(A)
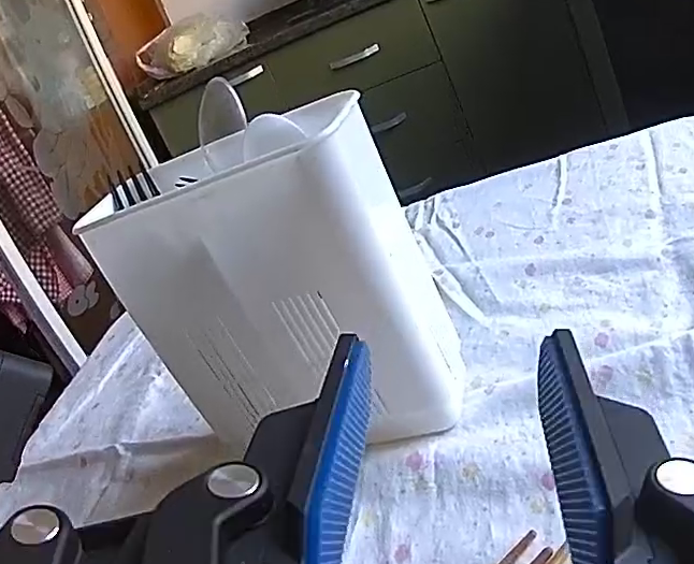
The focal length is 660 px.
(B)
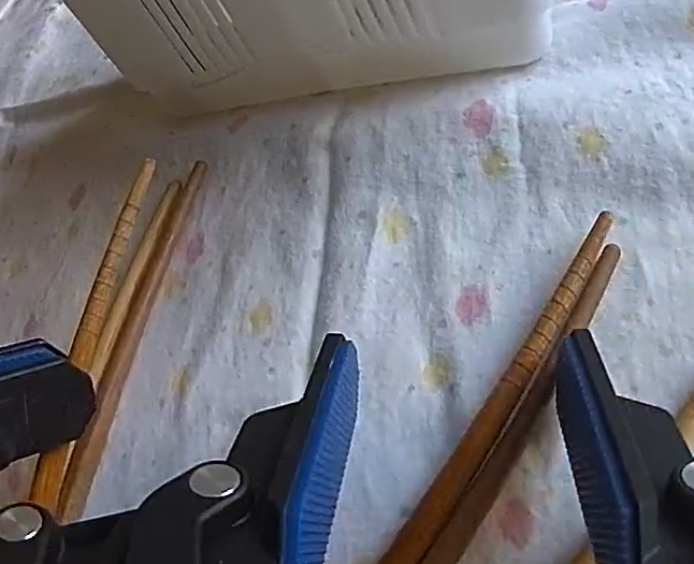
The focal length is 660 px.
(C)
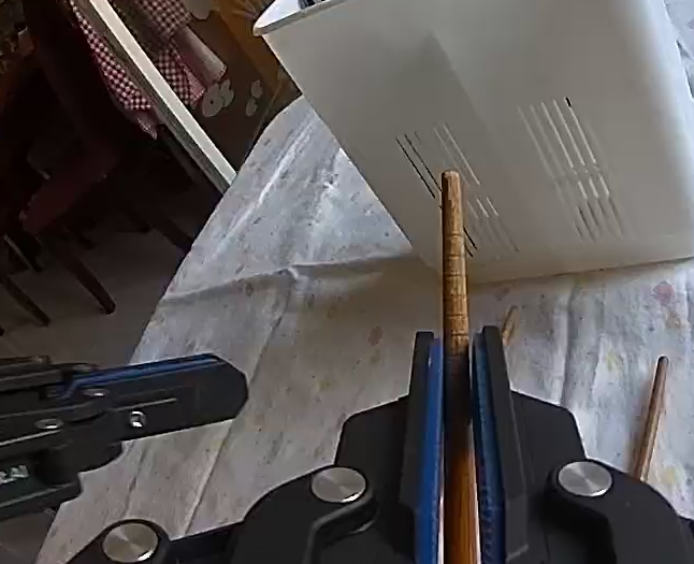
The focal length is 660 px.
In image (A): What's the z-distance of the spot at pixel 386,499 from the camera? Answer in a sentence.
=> I'd say 11.5 inches.
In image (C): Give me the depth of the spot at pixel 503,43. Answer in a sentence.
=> It's about 7.9 inches away.
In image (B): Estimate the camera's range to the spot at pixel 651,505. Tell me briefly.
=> Approximately 2.9 inches.
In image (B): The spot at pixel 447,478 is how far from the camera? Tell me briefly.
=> 5.1 inches, roughly.
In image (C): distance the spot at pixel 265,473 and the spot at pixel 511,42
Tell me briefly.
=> About 8.8 inches.
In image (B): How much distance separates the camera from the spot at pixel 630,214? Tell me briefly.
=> About 5.5 inches from the camera.
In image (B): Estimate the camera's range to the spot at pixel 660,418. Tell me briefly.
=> Maybe 3.6 inches.
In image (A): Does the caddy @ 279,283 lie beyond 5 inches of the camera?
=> Yes
